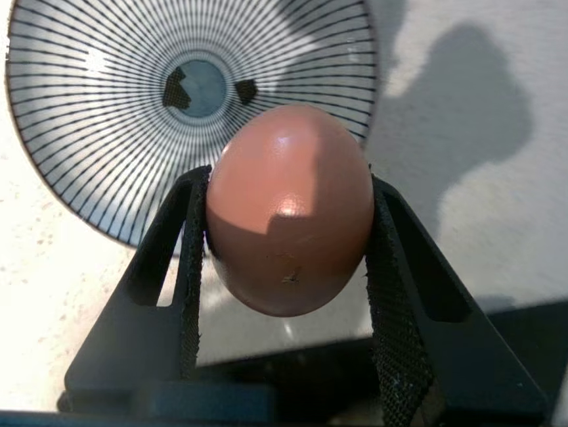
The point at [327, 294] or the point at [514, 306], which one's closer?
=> The point at [327, 294].
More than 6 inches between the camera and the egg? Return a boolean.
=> False
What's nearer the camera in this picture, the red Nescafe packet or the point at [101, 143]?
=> Can't see any red Nescafe packet.
